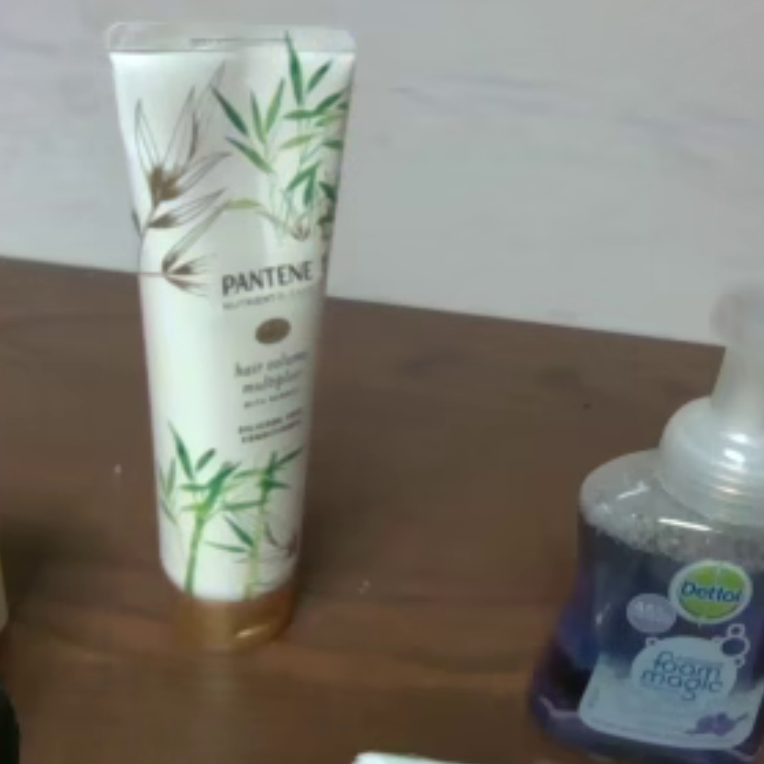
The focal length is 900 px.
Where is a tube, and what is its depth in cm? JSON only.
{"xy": [234, 92], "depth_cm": 24.1}
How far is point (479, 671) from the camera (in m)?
0.335
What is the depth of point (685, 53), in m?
0.515
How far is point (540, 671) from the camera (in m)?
0.317
